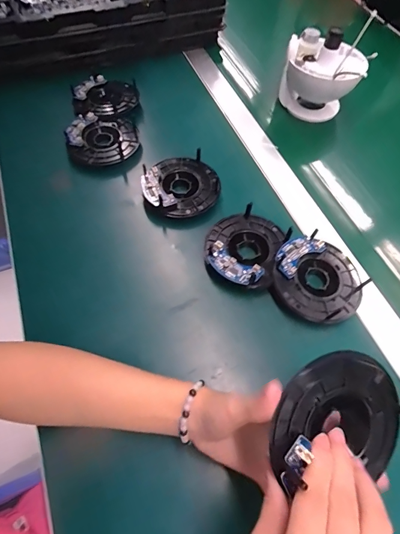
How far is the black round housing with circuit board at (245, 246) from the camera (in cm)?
39.5
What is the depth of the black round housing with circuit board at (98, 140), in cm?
47.7
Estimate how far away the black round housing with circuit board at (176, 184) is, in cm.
44.2
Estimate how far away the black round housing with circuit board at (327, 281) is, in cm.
37.3
